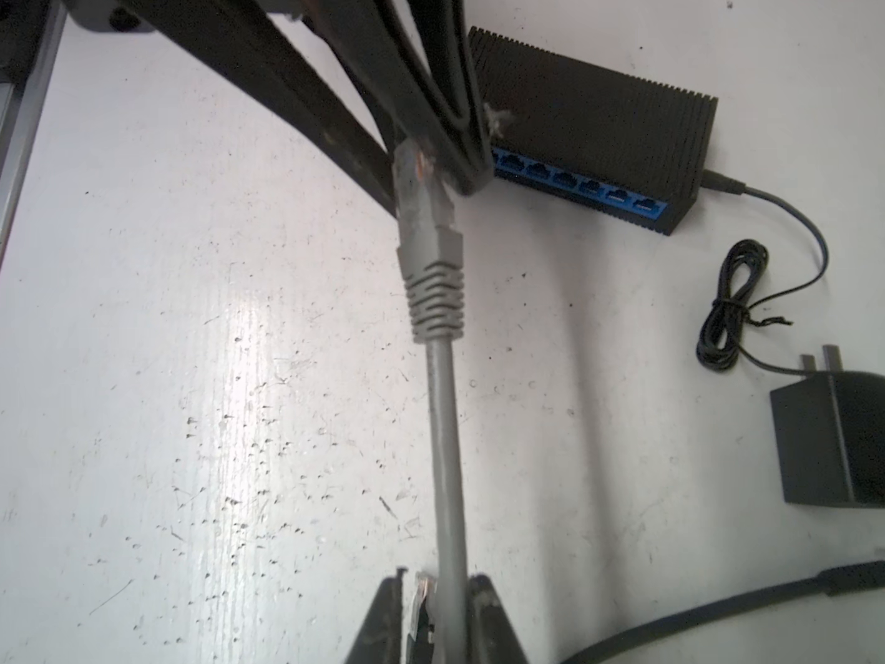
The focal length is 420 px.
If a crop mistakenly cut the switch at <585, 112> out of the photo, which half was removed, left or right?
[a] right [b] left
a
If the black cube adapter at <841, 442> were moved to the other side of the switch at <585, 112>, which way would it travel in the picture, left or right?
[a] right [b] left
b
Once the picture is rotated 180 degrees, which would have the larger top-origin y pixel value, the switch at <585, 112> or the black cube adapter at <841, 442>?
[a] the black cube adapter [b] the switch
b
